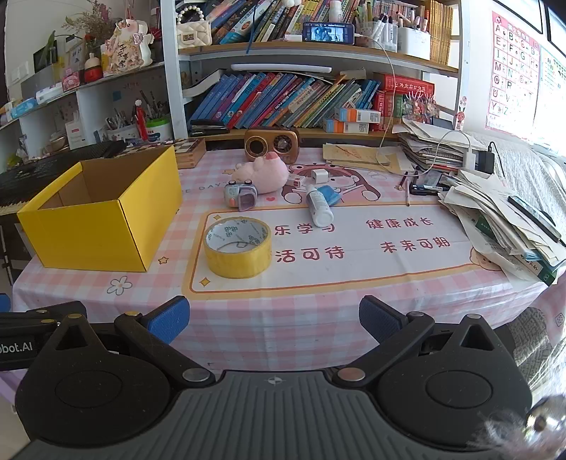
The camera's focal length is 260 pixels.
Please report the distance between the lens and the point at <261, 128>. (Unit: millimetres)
632 mm
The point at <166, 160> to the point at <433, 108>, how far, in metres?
0.887 m
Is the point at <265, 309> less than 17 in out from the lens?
Yes
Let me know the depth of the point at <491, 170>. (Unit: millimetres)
549 mm
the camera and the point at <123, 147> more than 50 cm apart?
Yes
